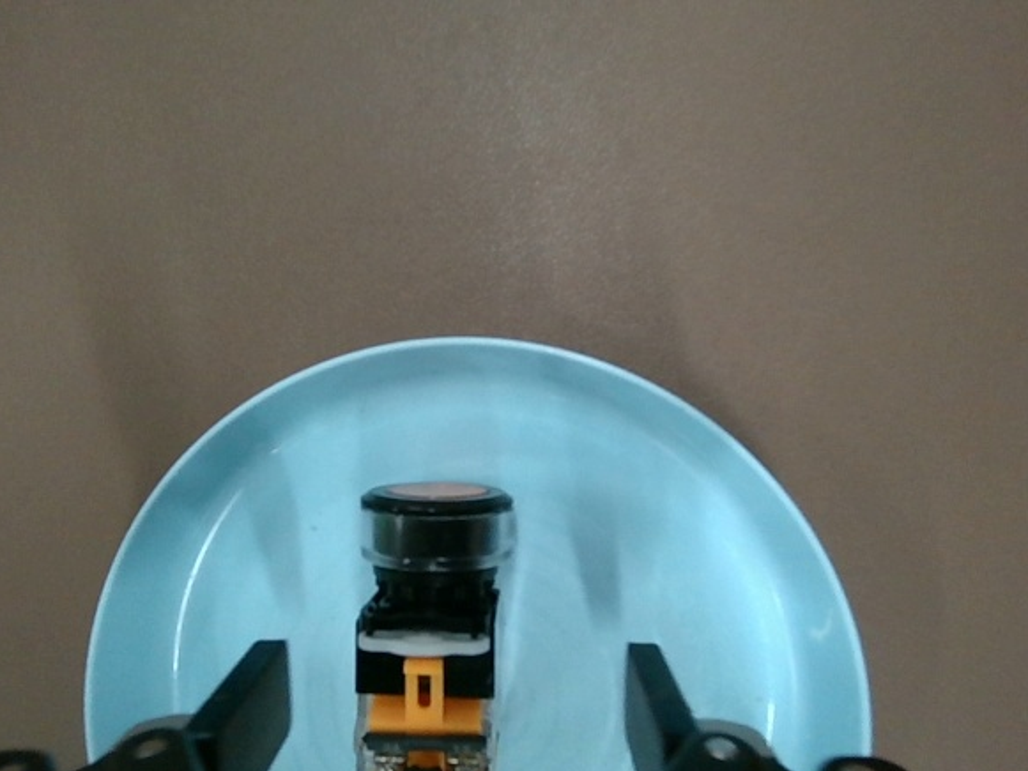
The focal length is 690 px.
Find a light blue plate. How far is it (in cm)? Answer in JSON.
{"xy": [660, 538], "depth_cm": 16.9}
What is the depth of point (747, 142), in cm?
16.7
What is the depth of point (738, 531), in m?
0.164
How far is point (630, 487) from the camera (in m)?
0.168
